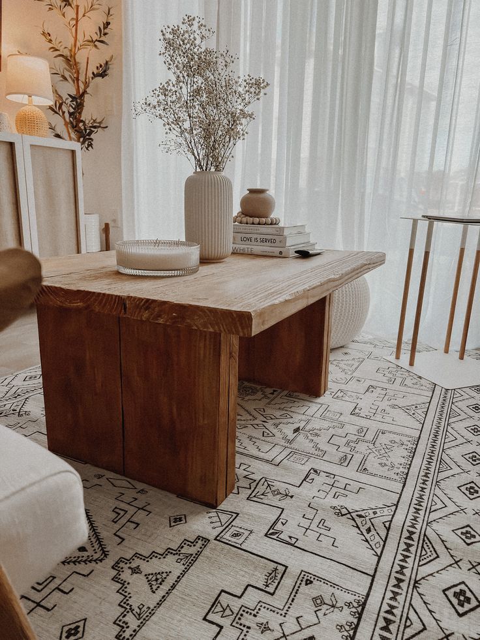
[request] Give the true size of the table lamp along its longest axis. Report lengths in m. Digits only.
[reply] 0.41
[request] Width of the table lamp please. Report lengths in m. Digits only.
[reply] 0.23
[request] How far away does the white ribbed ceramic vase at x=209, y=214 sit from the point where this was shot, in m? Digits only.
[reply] 1.90
